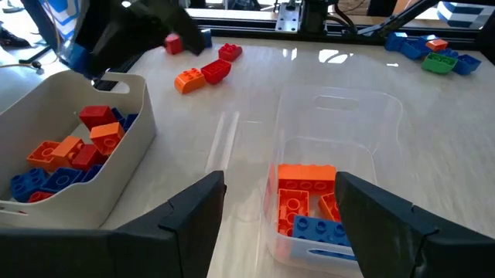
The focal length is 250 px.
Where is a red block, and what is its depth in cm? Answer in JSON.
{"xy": [215, 70], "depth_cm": 44.7}
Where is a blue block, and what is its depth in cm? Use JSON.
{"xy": [26, 182], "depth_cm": 28.2}
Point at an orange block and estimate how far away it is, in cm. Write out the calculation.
Location: (189, 81)
Edge pixels: (175, 87), (203, 74)
Span in the image = sqrt((203 - 175)^2 + (87 - 74)^2) = 31 px
Actual span ≈ 5.3 cm
Distance from the camera = focal length * actual span / span in the image = 250 * 5.3 / 31 = 42.7 cm
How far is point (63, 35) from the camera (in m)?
2.298
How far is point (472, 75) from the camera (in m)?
0.462
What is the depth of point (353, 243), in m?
0.089
